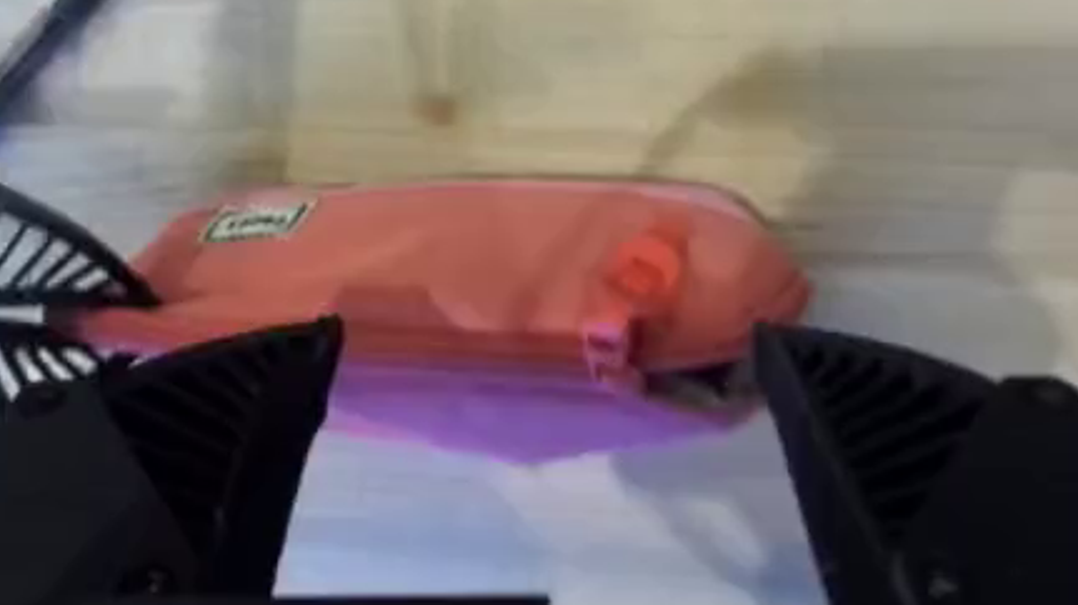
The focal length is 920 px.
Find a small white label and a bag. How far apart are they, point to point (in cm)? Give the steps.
Small white label: at (268, 221), depth ≈ 29.8 cm
Bag: at (546, 301), depth ≈ 23.7 cm
Offset across the image ≈ 9.3 cm
Depth offset = 29.8 − 23.7 = 6.1 cm
Total distance = √(offset across the image² + depth offset²) = √(9.3² + 6.1²) = 11.1 cm
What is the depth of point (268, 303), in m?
0.259
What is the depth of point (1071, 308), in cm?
28.7
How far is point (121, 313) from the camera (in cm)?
25.7
